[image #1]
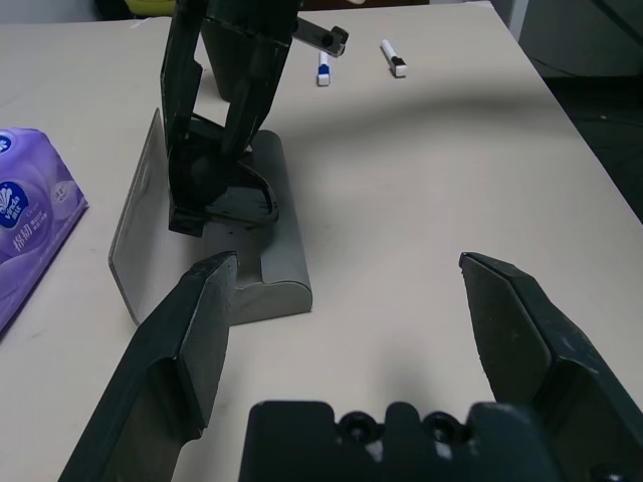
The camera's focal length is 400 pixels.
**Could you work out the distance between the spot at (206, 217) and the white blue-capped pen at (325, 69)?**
11.7 inches.

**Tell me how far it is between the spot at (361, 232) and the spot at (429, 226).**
1.6 inches.

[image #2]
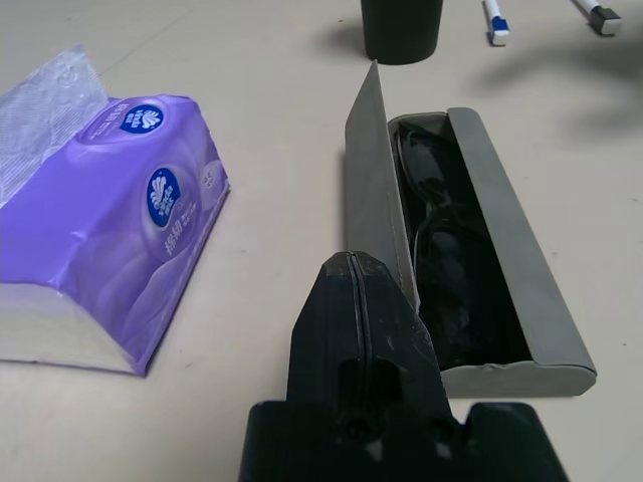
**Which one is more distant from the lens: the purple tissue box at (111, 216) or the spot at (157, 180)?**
The spot at (157, 180).

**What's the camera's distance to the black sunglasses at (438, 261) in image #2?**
6.0 inches.

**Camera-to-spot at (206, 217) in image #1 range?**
7.1 inches.

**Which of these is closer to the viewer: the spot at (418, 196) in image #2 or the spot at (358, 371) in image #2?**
The spot at (358, 371) in image #2.

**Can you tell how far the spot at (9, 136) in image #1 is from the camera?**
8.9 inches.

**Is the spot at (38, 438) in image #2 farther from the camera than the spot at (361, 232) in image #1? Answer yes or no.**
No.

